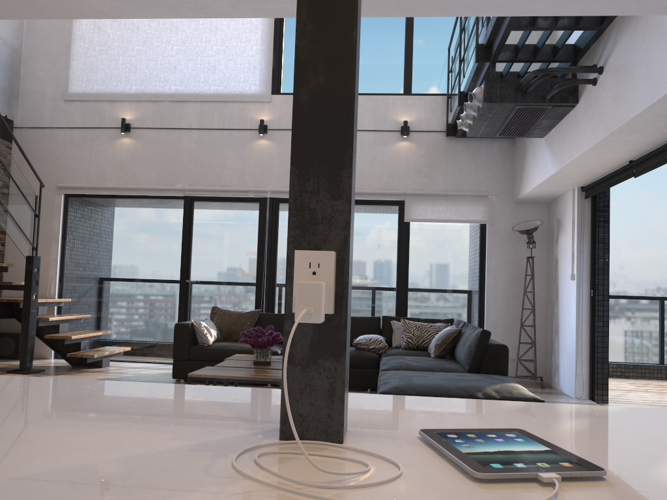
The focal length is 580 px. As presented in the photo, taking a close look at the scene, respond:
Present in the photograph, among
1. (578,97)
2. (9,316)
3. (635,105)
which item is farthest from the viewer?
(9,316)

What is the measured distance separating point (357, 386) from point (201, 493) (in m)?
4.95

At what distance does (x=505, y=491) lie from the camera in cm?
70

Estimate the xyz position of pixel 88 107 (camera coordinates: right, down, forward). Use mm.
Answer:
(-3051, -1886, 7204)

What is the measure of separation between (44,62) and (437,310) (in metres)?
5.78

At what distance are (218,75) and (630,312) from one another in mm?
6083

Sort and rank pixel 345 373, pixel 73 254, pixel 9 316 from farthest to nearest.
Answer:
pixel 73 254 > pixel 9 316 > pixel 345 373

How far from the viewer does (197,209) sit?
23.3ft

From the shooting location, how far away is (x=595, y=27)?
393cm

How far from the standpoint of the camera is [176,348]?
5.67 metres

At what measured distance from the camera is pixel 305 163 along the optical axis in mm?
919

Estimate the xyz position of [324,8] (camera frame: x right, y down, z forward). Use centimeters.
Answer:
(-1, -40, 93)

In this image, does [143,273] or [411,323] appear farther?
[143,273]

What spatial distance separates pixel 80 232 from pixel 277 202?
2.50m

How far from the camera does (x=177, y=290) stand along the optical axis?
7031mm

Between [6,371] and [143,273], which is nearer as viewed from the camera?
[6,371]

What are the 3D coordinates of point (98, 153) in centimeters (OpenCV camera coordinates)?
(-292, -131, 715)

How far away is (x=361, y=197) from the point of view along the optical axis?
6821 mm

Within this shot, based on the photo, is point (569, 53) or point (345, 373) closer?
point (345, 373)

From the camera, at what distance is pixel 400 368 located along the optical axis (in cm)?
457

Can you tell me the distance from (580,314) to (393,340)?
1846 millimetres

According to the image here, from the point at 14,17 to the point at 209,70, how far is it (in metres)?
4.42

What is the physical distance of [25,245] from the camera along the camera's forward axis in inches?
238
